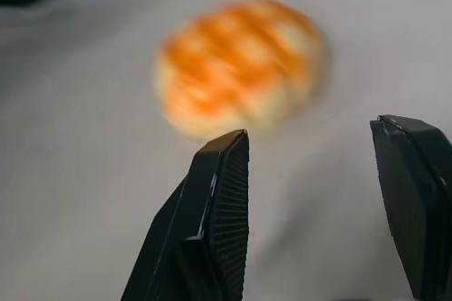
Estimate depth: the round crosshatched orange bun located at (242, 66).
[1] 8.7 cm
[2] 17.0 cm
2
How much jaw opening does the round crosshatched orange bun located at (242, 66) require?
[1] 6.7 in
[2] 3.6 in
2
